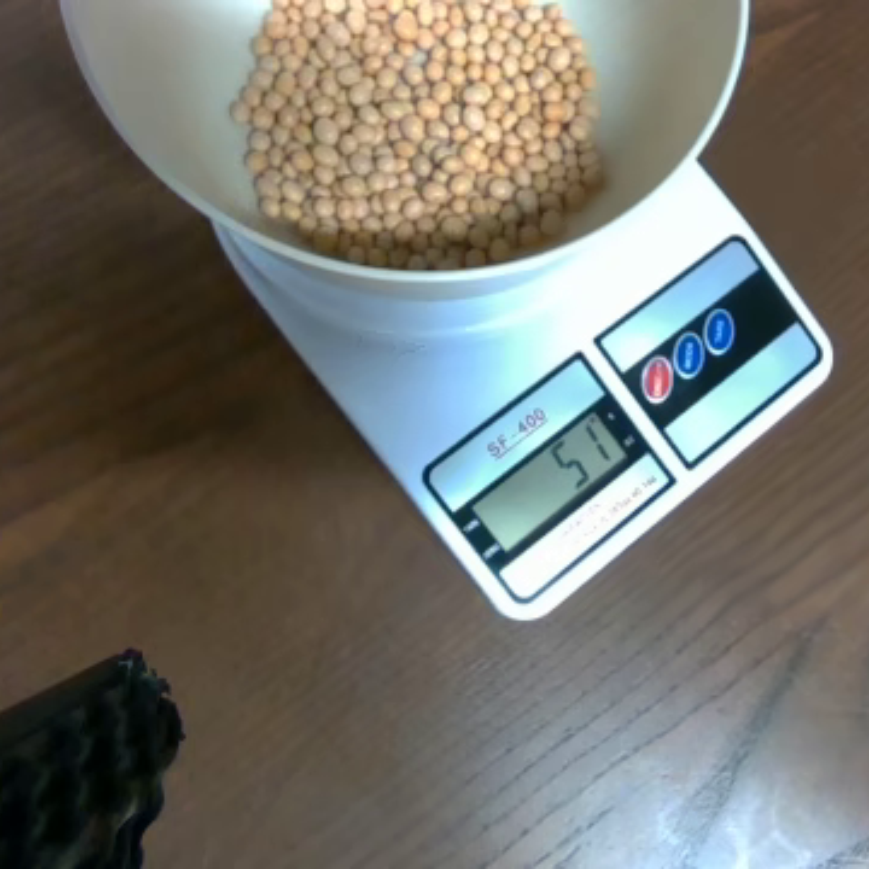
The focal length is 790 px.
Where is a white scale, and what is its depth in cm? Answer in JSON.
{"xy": [551, 401], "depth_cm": 26.0}
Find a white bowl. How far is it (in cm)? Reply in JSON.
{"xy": [165, 56], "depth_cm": 21.3}
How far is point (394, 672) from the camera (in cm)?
25.8
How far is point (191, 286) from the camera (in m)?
0.27
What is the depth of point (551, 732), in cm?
26.2
